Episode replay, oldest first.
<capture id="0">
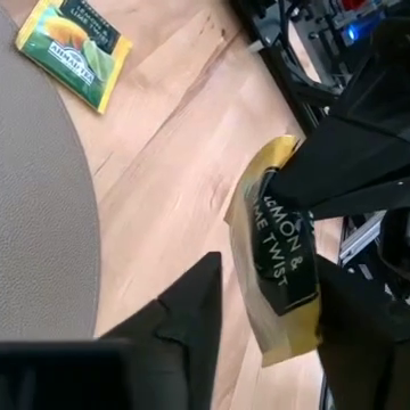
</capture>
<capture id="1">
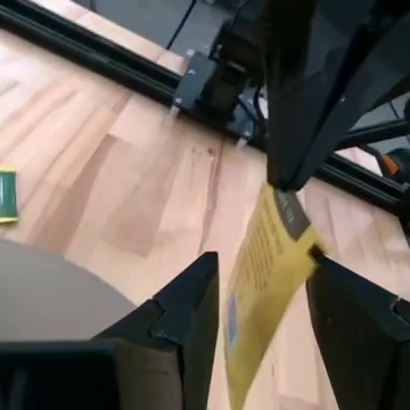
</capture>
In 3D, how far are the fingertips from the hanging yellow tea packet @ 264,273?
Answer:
about 12 mm
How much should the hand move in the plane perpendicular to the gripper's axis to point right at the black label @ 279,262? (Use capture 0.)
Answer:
right by 3 mm and up by 9 mm
